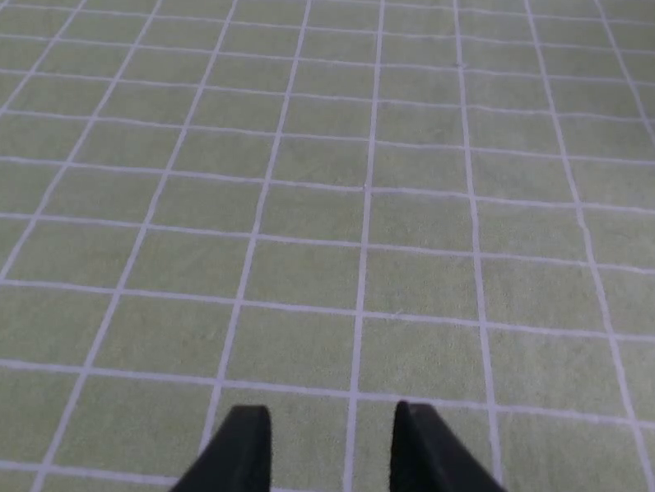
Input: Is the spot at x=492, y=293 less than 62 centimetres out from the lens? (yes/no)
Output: yes
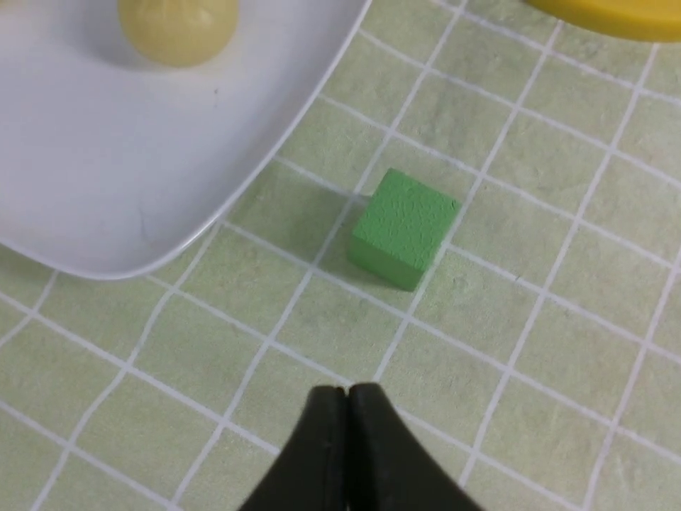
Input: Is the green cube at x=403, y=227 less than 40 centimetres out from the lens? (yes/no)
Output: yes
